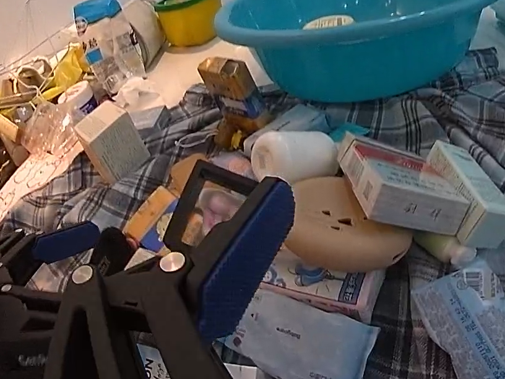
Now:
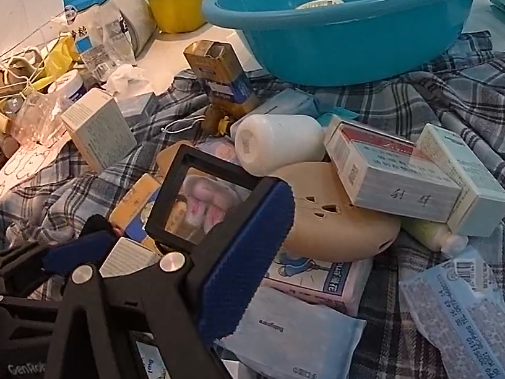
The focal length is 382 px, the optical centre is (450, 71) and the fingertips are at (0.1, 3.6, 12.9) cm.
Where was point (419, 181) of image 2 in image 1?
[430, 196]
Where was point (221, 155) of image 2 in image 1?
[235, 168]
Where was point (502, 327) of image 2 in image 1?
out of view
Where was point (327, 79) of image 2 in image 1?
[338, 95]
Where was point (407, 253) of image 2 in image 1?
[418, 264]
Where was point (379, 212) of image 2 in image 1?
[392, 226]
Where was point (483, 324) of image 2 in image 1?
[491, 330]
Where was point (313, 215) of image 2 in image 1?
[329, 228]
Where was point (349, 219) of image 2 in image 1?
[363, 231]
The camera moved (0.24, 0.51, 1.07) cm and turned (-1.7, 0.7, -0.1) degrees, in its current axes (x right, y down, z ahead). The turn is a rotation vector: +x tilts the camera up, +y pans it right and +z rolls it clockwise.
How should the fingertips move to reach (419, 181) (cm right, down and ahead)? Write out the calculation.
In image 1: (430, 196)
Lens distortion: small
Without the rotation = (430, 196) rotated by (1.7, -0.7, 0.1) degrees = (425, 184)
Disparity in x = 425 - 419 = 6 px, too small to triangulate
Depth ≈ 18.5 cm
Right of the camera ≈ -1.6 cm
Down from the camera ≈ 5.5 cm
From the fingertips = (right, down, depth) - fingertips = (-1.6, 5.5, 18.5) - (0.1, 3.6, 12.9) = (-1.7, 1.9, 5.6) cm
If I closed now, would that point be between the fingertips? no
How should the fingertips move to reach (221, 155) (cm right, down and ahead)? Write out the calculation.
In image 1: (235, 168)
Lens distortion: too large to triangulate
Depth ≈ 27.1 cm
Right of the camera ≈ -19.1 cm
Down from the camera ≈ 7.0 cm
From the fingertips = (right, down, depth) - fingertips = (-19.1, 7.0, 27.1) - (0.1, 3.6, 12.9) = (-19.2, 3.4, 14.2) cm
If I closed now, would that point be between the fingertips? no
